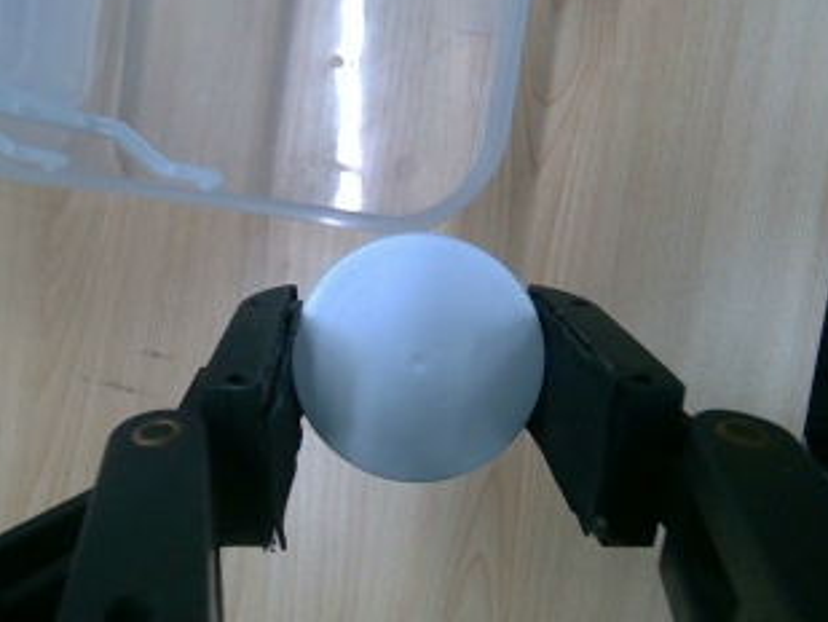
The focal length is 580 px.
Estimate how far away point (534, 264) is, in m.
0.263
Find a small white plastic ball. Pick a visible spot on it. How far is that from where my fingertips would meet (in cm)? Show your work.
Where the fingertips would meet: pixel (400, 339), depth ≈ 11.4 cm
Small white plastic ball: pixel (419, 357), depth ≈ 9.0 cm
Ahead = object depth - fingertip depth = 9.0 - 11.4 = -2.4 cm
Right of the fingertips ≈ 0.1 cm
Down from the fingertips ≈ 0.1 cm
Total distance = √(ahead² + right² + down²) = √((-2.4)² + 0.1² + 0.1²) = 2.4 cm
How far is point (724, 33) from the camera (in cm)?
24.6
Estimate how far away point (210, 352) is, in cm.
28.8
